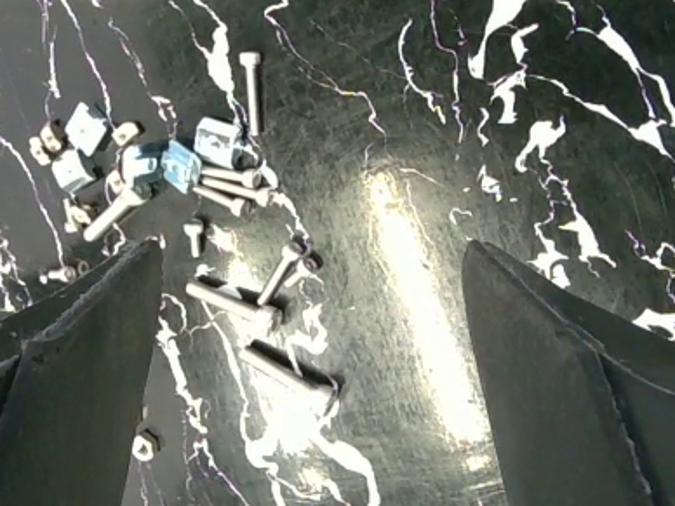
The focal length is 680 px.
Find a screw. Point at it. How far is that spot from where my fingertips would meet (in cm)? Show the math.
Where the fingertips would meet: pixel (310, 256), depth ≈ 14.9 cm
Screw: pixel (320, 393), depth ≈ 29.6 cm
Forward = object depth - fingertip depth = 29.6 - 14.9 = 14.7 cm
Right of the fingertips ≈ 0.3 cm
Down from the fingertips ≈ 7.9 cm
Distance = √(forward² + right² + down²) = √(14.7² + 0.3² + 7.9²) = 16.7 cm
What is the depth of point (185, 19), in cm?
29.8
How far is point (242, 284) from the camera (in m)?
0.312
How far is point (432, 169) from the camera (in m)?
0.262
